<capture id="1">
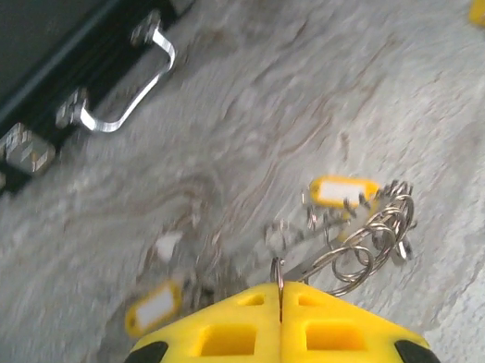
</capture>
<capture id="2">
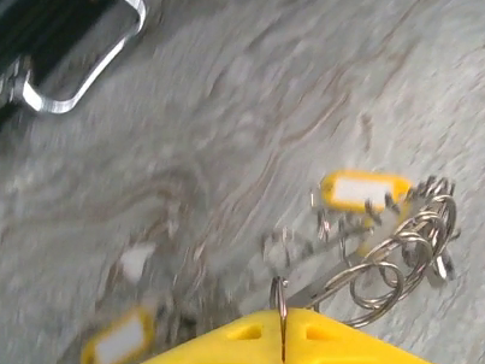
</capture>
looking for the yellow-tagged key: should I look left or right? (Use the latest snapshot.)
right
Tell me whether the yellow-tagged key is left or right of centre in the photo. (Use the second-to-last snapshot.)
right
